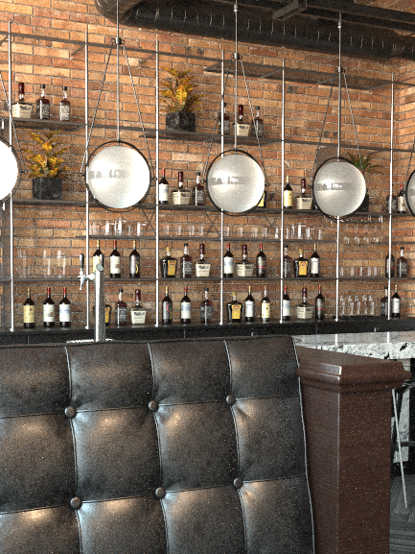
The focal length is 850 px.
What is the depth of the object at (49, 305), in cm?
640.7
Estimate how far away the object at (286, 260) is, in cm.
729.2
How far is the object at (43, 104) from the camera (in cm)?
626.7
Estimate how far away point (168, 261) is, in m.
6.749
